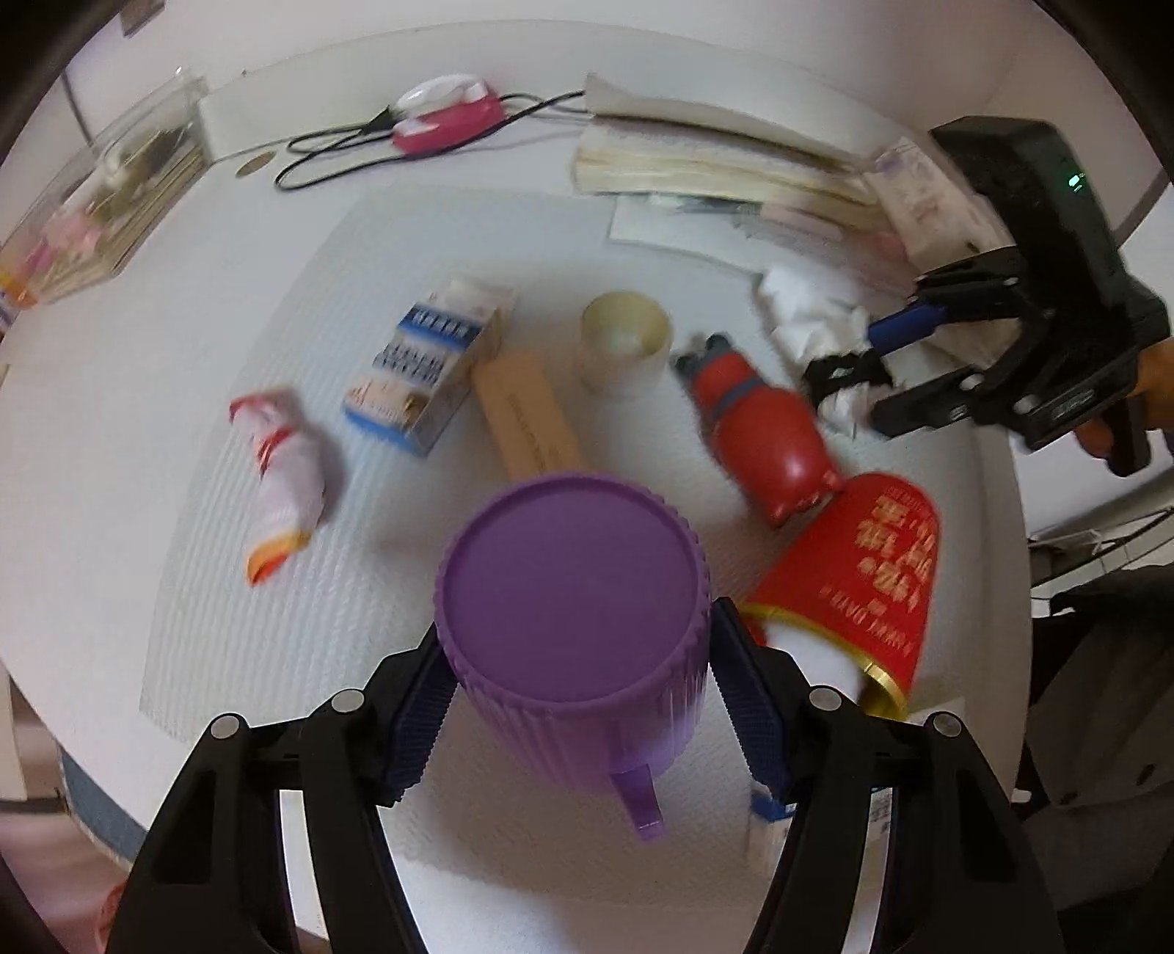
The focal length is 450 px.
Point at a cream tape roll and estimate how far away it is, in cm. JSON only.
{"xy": [624, 346], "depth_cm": 18.6}
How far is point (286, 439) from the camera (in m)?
0.157
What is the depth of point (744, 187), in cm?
21.9
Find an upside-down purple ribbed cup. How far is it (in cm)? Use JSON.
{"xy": [577, 624], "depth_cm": 7.8}
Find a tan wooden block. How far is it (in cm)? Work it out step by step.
Position in the image: (529, 419)
Edge pixels: (490, 432), (558, 403)
Span in the image = sqrt((558 - 490)^2 + (432 - 403)^2) = 74 px
Physical span: about 2.9 cm
Depth = focal length * physical span / span in the image = 450 * 2.9 / 74 = 17.6 cm
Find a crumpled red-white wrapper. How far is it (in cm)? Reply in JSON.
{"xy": [283, 478], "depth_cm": 14.1}
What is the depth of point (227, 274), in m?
0.212
